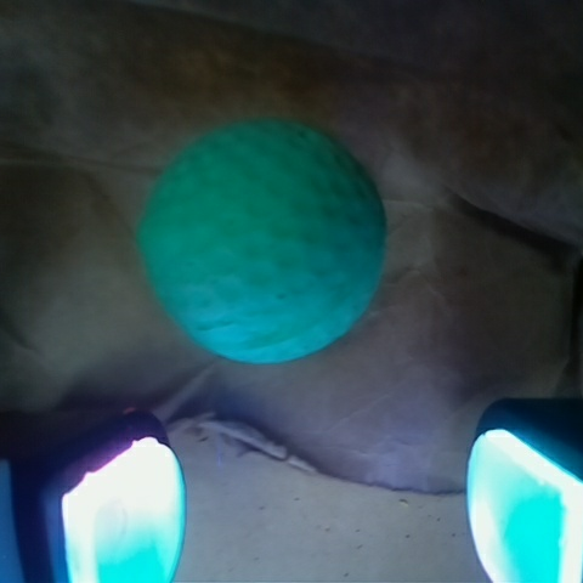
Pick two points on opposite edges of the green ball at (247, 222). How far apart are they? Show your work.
Actual size ≈ 3.7 cm
Edges: (180, 155), (351, 326)
Size in pixels = √((351 - 180)² + (326 - 155)²) = 242 px
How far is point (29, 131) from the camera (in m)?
0.08
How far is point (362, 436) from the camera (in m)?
0.08
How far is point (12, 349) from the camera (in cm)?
7.9
